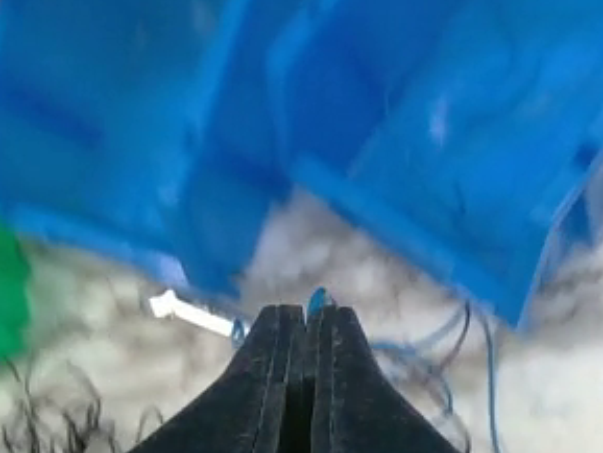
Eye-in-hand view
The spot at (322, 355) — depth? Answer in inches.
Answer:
4.5 in
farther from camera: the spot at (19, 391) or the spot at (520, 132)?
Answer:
The spot at (19, 391)
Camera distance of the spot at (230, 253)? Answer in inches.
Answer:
17.2 in
